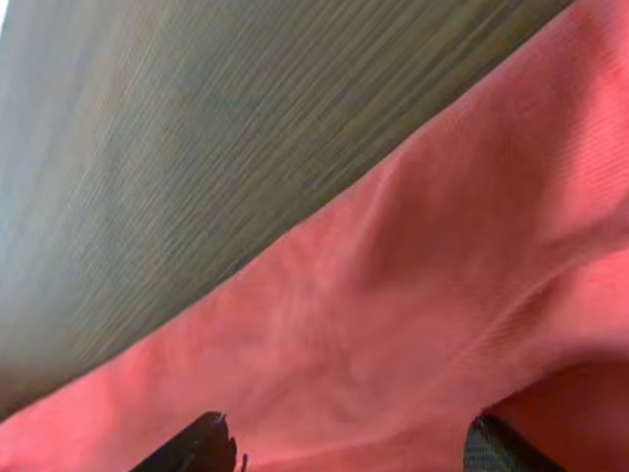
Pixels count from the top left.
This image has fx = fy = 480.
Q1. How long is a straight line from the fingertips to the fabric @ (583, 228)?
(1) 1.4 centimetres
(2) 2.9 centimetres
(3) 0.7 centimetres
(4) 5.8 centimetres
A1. 4

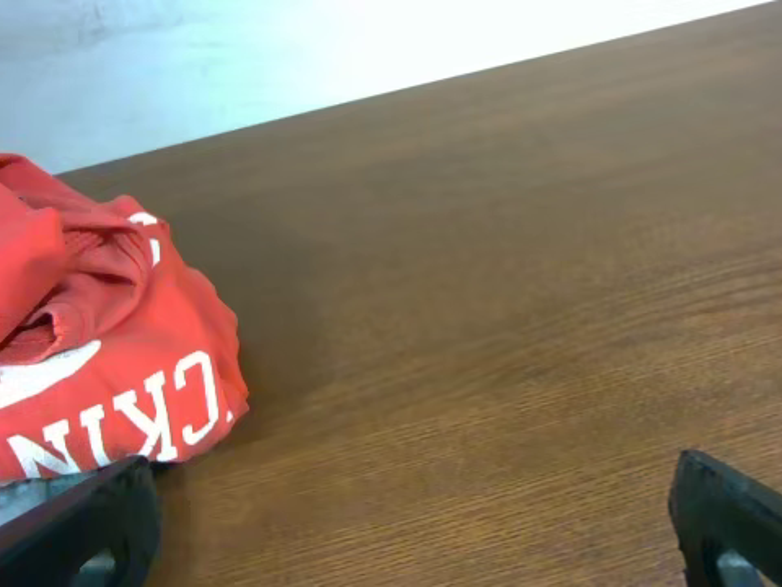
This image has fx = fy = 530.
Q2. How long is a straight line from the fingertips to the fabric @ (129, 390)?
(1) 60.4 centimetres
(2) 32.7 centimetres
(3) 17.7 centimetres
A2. 3

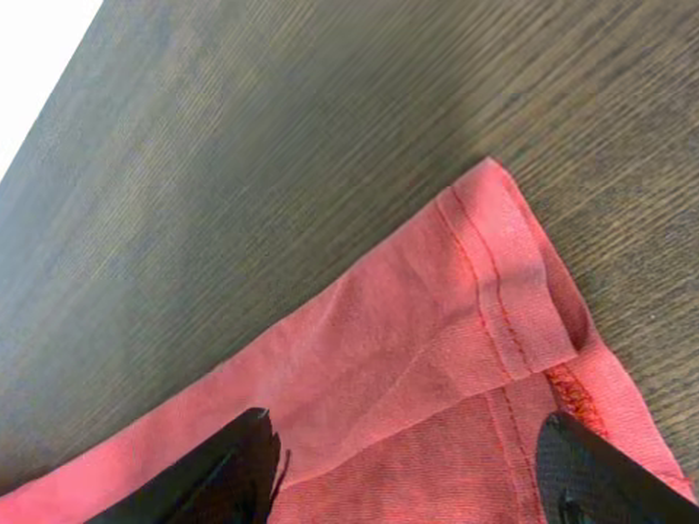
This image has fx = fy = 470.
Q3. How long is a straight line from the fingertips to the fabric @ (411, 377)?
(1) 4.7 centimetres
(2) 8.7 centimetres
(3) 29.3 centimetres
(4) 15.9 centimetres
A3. 1

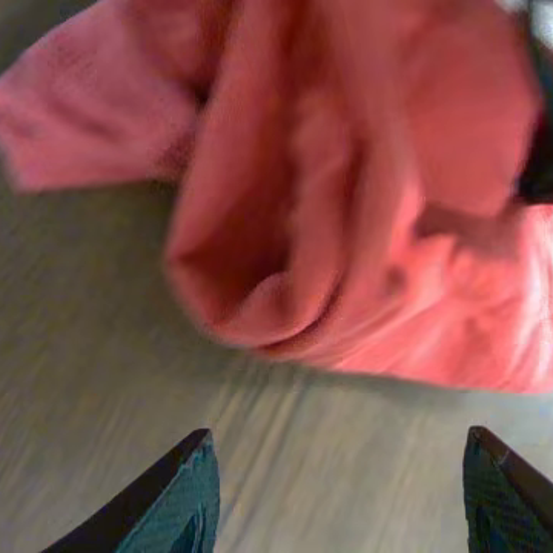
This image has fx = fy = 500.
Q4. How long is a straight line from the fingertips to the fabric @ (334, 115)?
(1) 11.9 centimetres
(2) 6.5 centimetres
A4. 1

